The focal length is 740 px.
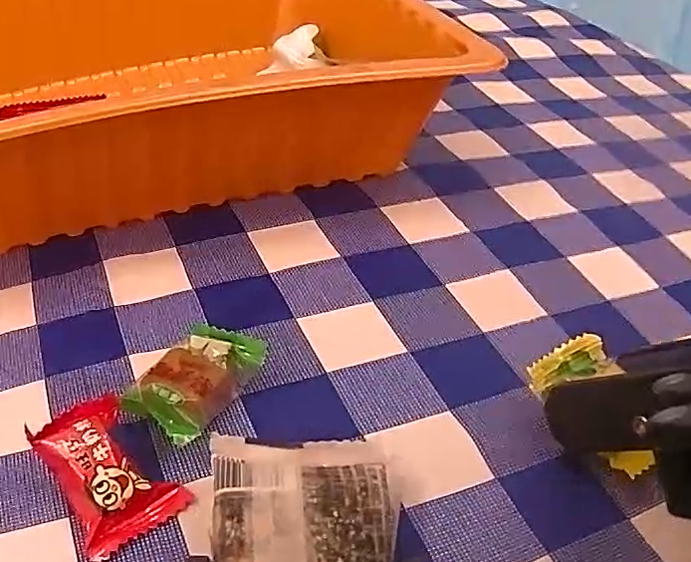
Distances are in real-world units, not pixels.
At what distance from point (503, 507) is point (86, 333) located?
5.66 inches

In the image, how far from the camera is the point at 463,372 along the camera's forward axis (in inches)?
9.10

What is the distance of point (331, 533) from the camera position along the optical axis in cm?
15.0

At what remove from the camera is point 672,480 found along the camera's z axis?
0.413 feet

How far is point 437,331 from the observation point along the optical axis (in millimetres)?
246

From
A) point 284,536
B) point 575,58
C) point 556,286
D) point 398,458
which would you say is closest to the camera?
point 284,536

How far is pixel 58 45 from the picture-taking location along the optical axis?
38.8cm

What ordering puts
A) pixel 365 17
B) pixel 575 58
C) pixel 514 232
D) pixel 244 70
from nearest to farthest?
pixel 514 232, pixel 365 17, pixel 244 70, pixel 575 58

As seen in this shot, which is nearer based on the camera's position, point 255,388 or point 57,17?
point 255,388

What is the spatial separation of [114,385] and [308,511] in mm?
92

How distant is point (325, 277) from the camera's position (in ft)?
0.877

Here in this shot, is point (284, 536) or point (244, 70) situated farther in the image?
point (244, 70)

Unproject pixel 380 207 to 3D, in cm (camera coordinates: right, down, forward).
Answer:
(1.5, -3.0, 30.7)

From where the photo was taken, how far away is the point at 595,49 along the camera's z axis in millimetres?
493

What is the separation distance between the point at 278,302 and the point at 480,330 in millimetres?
69

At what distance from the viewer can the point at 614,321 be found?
10.11 inches

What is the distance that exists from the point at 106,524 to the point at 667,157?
33.4 cm

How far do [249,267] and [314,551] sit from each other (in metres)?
0.141

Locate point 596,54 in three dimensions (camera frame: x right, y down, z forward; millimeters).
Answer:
(175, -163, 487)

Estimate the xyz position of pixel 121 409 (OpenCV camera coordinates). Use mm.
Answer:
(-63, 35, 201)

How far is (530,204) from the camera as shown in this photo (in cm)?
31.8

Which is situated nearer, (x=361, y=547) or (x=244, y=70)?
(x=361, y=547)

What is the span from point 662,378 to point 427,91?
0.173m
